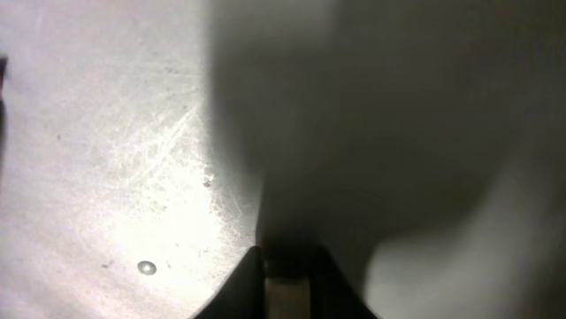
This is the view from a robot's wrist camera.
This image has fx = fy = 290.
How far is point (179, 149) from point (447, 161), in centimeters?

approximately 7.6 cm

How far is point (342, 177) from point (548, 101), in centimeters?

approximately 5.6 cm

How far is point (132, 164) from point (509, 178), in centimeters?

approximately 11.0 cm

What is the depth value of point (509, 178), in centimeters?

approximately 8.3 cm

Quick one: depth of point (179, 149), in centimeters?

approximately 8.1 cm

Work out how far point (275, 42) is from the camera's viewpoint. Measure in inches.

approximately 2.8 in

